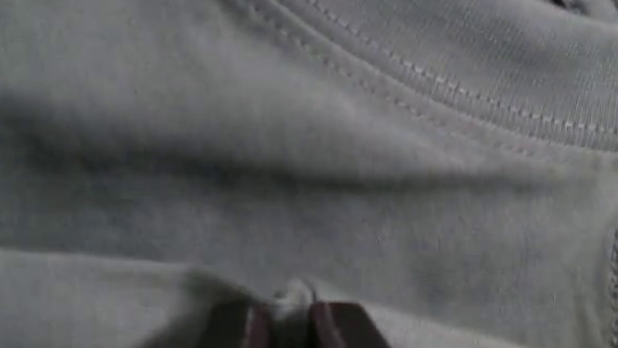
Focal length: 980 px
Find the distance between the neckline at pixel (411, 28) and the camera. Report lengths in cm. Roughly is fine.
16 cm
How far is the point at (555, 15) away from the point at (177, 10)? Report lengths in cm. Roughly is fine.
6 cm
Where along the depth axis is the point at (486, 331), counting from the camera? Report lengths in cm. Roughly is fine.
17 cm
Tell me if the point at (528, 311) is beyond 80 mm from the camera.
Yes
